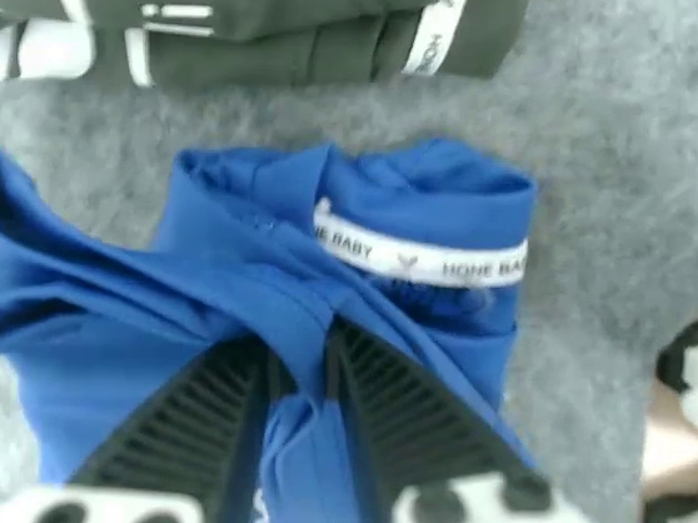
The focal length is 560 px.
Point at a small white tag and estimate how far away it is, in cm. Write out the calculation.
Pixel: (383, 254)
Edge pixels: (314, 229), (523, 272)
Size in the image = sqrt((523 - 314)^2 + (272 - 229)^2) = 213 px
True size ≈ 5.8 cm
Depth = focal length * true size / size in the image = 560 * 5.8 / 213 = 15.2 cm
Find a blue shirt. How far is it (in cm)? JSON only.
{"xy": [96, 322], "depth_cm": 13.4}
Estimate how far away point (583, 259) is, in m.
0.172
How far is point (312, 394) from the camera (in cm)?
12.0
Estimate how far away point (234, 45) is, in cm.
16.0
